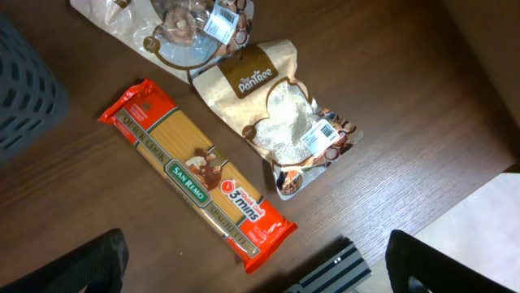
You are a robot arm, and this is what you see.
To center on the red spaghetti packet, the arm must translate left.
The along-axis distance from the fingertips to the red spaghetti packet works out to 24.8 centimetres.
